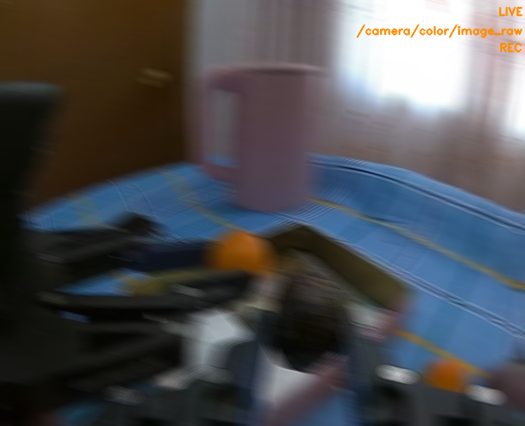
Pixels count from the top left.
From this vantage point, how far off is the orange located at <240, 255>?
0.171 meters

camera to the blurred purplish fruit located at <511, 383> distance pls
0.121 meters

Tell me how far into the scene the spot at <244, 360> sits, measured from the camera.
0.079 meters

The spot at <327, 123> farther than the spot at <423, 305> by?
0.774 meters

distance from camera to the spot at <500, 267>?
0.276 meters

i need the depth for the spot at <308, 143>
0.419 meters

